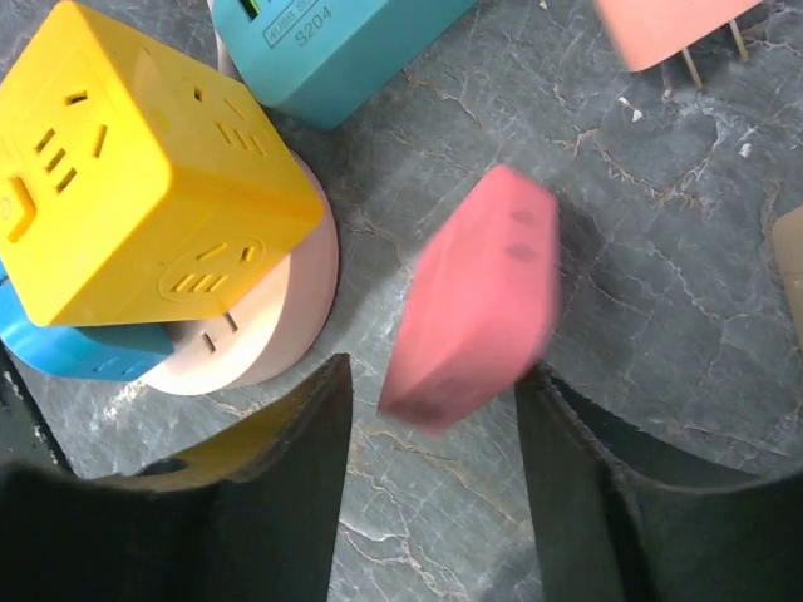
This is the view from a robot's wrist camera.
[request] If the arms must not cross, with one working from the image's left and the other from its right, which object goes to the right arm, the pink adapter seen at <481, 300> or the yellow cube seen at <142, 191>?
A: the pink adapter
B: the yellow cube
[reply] A
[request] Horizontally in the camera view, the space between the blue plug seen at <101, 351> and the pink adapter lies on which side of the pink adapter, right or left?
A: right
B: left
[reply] B
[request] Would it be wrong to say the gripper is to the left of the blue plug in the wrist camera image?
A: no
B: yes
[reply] B
